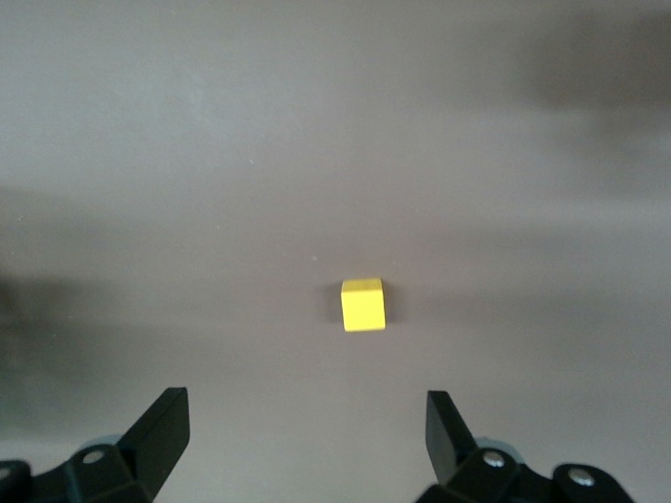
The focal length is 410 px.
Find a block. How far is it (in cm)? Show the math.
Pixel: (363, 304)
Endpoints: (361, 279), (364, 331)
Size in the image = √((364 - 361)² + (331 - 279)²) = 52 px
True size ≈ 6.5 cm
Distance = focal length · true size / size in the image = 410 · 6.5 / 52 = 51.2 cm
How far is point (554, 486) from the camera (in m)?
0.10
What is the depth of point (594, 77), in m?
0.45
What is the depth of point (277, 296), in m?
0.54
